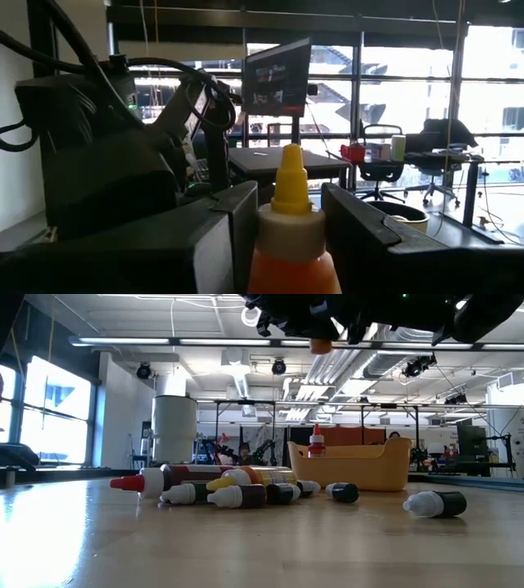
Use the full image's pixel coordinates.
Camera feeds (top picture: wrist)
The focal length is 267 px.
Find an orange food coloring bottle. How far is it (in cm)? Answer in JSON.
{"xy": [292, 246], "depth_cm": 8.7}
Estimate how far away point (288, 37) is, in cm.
361.8
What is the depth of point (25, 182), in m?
2.894
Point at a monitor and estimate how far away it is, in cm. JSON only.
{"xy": [277, 77], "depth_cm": 120.0}
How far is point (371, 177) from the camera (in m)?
3.062
